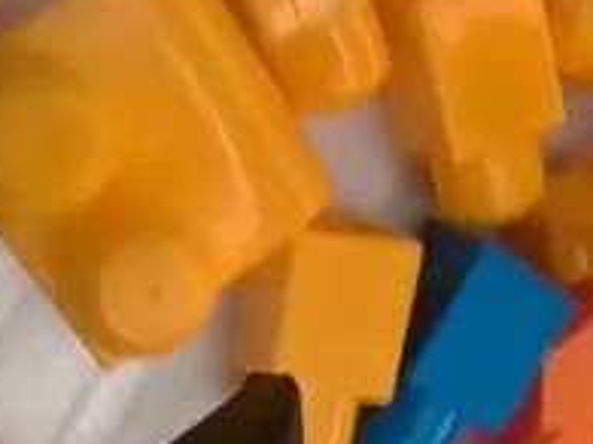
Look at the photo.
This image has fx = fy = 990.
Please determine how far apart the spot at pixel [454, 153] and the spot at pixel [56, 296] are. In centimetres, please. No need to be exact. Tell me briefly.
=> Best guess: 10 centimetres.
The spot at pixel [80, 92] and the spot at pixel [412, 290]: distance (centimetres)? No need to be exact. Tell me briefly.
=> It's about 9 centimetres.
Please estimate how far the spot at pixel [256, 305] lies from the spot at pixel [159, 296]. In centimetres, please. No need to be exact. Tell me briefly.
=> Best guess: 5 centimetres.
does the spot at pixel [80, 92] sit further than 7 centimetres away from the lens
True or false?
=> true
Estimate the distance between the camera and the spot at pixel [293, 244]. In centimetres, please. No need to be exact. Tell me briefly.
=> 21 centimetres, roughly.
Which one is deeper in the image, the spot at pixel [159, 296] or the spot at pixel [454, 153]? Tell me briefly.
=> Probably the spot at pixel [454, 153].
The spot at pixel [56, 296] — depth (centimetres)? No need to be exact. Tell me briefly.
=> It's roughly 18 centimetres from the lens.
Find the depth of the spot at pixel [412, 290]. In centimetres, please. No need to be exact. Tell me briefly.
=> Estimated at 22 centimetres.
